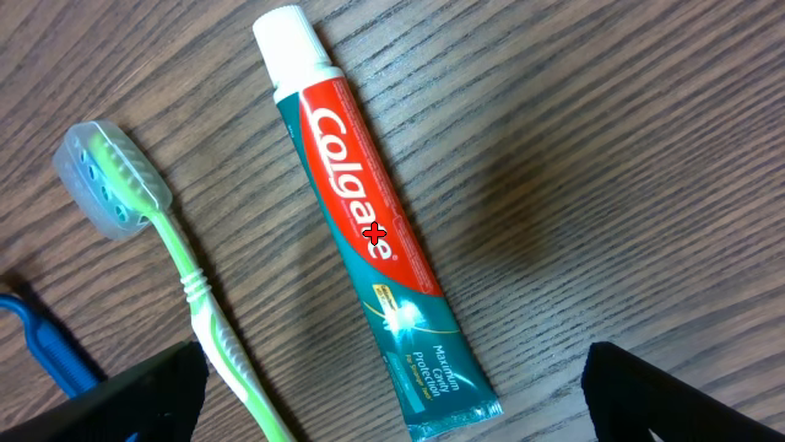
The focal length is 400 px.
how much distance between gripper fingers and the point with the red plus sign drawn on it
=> 4 cm.
